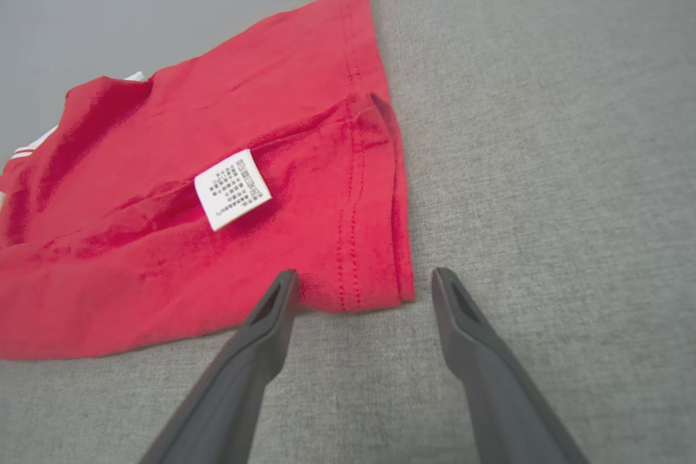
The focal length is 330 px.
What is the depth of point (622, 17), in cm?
12.9
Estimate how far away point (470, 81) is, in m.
0.141
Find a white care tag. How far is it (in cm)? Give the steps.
Pixel: (232, 189)
Endpoints: (202, 204), (260, 173)
Size in pixels = √((260 - 202)² + (204 - 173)²) = 66 px
Actual size ≈ 2.5 cm
Distance = focal length · actual size / size in pixels = 330 · 2.5 / 66 = 12.5 cm
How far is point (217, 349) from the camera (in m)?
0.128
